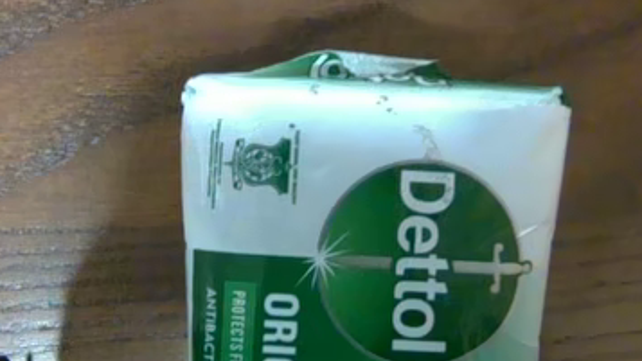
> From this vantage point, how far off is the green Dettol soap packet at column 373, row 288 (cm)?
It's 7.7 cm away.
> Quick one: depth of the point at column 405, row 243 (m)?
About 0.077 m from the camera.
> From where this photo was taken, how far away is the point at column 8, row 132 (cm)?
I'd say 10.5 cm.
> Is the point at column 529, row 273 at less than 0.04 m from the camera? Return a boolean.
False
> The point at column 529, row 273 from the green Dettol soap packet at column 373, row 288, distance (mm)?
Looks like 21 mm.
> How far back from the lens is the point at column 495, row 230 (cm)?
7.8 cm.
